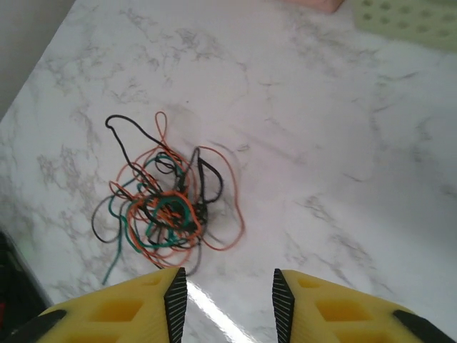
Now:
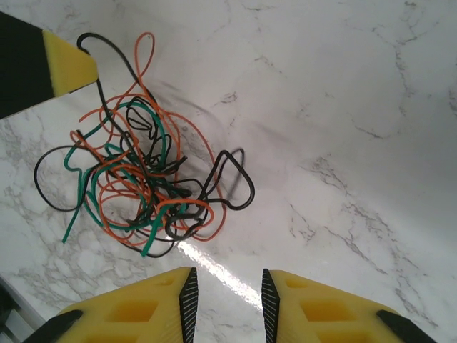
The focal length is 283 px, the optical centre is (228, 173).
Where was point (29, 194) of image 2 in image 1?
[78, 218]
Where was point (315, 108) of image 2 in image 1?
[309, 157]
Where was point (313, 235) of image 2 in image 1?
[304, 261]
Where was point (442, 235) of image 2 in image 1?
[413, 264]
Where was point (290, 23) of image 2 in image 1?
[292, 94]
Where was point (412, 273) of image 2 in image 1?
[389, 298]
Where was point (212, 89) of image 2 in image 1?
[231, 141]
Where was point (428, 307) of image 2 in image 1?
hidden
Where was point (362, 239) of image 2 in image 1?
[346, 266]
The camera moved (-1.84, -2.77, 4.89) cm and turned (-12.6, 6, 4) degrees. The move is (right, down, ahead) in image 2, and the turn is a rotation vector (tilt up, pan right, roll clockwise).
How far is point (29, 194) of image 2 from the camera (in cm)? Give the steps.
Same point in image 1: (78, 218)
Lens distortion: small
Corrected for the turn = (78, 218) rotated by (12.6, -6, -4) degrees = (42, 168)
Disparity in y = 168 - 194 = -26 px
Pixels from centre = 168 - 173 = -5 px
Depth = (focal length · move down - pixels from centre · move ahead) / disparity = (283 · (-2.77) - (-5) · 4.89) / (-26) = (-783.91 - (-24.45)) / (-26) = -759.46 / (-26) = 29.2 cm
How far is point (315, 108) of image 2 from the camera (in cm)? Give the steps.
Same point in image 1: (309, 157)
Lens distortion: small
Corrected for the turn = (309, 157) rotated by (12.6, -6, -4) degrees = (277, 89)
Disparity in x = 277 - 315 = -38 px
Pixels from centre = 277 - 228 = 49 px
Depth = (focal length · move right - pixels from centre · move ahead) / disparity = (283 · (-1.84) - 49 · 4.89) / (-38) = (-520.72 - 239.61) / (-38) = -760.33 / (-38) = 20.0 cm
